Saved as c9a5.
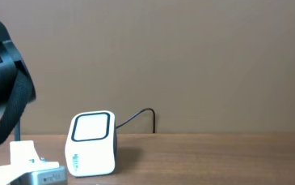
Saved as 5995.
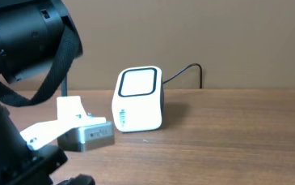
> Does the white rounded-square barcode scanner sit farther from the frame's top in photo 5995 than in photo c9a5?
no
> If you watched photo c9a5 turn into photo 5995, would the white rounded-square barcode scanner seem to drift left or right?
right
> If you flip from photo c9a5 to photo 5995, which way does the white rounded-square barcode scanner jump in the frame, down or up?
up
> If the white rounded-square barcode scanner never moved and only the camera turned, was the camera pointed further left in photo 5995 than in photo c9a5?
yes
